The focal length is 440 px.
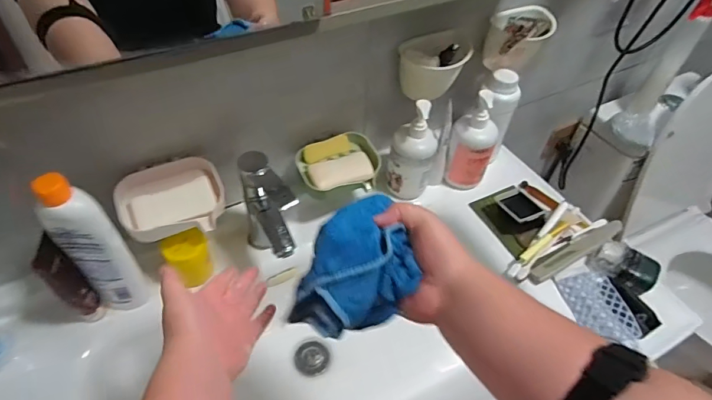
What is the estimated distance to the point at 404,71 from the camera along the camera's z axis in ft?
2.224

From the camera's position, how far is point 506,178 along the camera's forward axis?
82.4 centimetres

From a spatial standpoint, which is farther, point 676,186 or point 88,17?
point 676,186

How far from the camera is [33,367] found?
607mm

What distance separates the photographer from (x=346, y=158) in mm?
703

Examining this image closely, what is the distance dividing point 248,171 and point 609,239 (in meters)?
0.574

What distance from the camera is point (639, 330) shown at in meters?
0.624

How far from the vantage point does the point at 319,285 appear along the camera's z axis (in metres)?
0.361

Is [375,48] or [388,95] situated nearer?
[375,48]

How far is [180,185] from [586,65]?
0.846m

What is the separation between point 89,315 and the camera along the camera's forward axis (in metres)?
0.607

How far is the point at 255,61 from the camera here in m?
0.655

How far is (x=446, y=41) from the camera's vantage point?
2.250 ft

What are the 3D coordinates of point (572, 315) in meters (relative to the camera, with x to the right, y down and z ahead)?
(0.315, 0.168, 0.653)

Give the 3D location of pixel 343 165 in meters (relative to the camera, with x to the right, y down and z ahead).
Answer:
(-0.021, -0.056, 0.698)

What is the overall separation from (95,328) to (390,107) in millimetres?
566

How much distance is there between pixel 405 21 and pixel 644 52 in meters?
0.657

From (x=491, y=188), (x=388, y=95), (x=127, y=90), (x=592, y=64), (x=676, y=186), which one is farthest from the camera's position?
(x=676, y=186)

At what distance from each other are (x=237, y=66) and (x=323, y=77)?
132mm

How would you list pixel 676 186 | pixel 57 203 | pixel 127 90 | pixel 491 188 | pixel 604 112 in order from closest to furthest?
pixel 57 203, pixel 127 90, pixel 491 188, pixel 604 112, pixel 676 186

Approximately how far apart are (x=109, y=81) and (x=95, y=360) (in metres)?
0.390

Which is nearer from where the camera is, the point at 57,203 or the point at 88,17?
the point at 57,203

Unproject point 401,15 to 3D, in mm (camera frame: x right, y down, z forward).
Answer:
(65, -267, 626)
